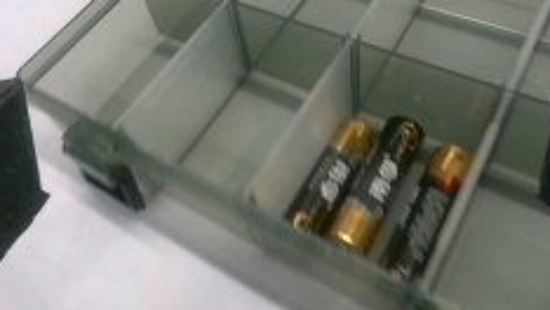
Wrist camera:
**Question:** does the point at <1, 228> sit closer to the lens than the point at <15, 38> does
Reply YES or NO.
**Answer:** YES

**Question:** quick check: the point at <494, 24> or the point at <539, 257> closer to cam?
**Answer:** point at <539, 257>

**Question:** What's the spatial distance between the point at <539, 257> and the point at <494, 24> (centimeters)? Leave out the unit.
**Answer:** 9.7

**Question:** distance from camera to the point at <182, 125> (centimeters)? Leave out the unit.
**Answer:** 18.4

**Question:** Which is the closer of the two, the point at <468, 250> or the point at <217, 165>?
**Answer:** point at <468, 250>

